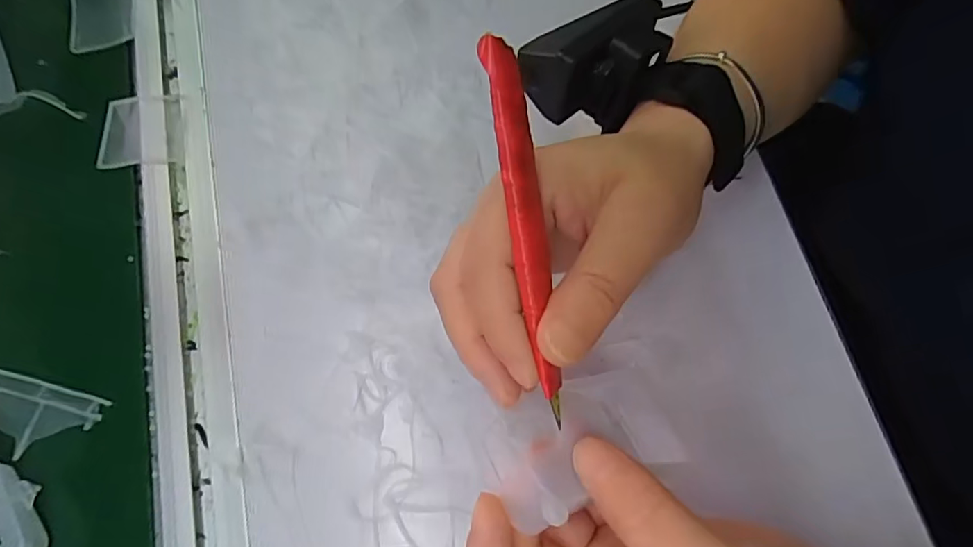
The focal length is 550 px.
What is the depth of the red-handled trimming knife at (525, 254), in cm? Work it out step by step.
Edges: (495, 35), (561, 428)
Real span across the view ≈ 11.8 cm
Apparent span = √((561 − 495)² + (428 − 35)²) = 399 px
Distance from the camera = focal length × real span / apparent span = 550 × 11.8 / 399 = 16.3 cm
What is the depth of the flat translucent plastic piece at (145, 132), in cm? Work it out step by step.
Edges: (98, 152), (183, 152)
Real span across the view ≈ 5.0 cm
Apparent span = 183 − 98 = 85 px
Distance from the camera = focal length × real span / apparent span = 550 × 5.0 / 85 = 32.4 cm
